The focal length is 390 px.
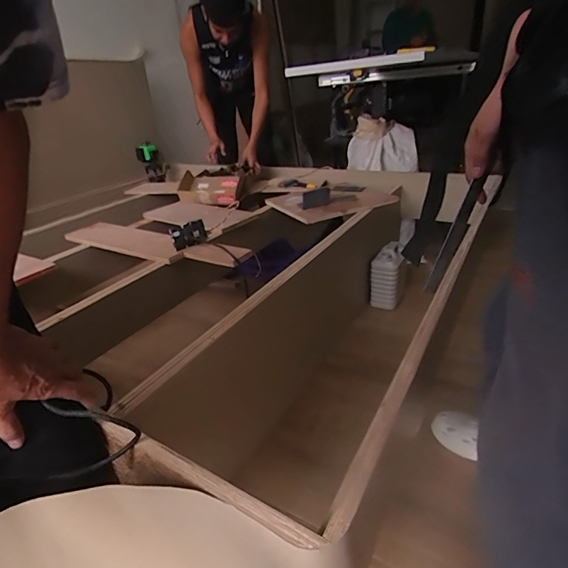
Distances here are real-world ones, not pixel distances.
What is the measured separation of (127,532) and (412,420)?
808mm

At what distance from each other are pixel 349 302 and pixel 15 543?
1290mm

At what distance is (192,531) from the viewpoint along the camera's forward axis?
0.484 m

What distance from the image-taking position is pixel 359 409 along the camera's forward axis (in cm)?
113.1

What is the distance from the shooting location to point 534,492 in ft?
1.422

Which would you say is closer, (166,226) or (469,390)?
(469,390)

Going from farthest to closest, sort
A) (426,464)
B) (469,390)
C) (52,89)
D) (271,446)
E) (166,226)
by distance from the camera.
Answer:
1. (166,226)
2. (469,390)
3. (271,446)
4. (426,464)
5. (52,89)

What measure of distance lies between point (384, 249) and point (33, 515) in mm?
1301

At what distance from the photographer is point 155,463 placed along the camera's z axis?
1.641 ft

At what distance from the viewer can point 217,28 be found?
148.0 centimetres

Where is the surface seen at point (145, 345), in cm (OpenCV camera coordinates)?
(-52.1, 23.3, 148.6)

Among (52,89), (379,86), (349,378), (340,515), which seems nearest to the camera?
(52,89)

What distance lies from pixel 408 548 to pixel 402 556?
0.065 feet

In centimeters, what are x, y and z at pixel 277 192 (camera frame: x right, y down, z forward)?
(-2.7, -41.0, 176.3)

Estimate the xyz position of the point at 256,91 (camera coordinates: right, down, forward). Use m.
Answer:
(-0.123, -0.873, 1.785)

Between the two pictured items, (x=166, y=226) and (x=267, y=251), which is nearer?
(x=166, y=226)

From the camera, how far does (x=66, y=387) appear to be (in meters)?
0.489

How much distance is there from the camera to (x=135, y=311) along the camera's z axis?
1.183m

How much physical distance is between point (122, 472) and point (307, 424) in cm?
63.4

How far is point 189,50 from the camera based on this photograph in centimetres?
171.8

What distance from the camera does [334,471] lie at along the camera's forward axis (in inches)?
36.46

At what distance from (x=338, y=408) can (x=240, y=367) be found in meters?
0.392

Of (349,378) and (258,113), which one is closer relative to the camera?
(349,378)
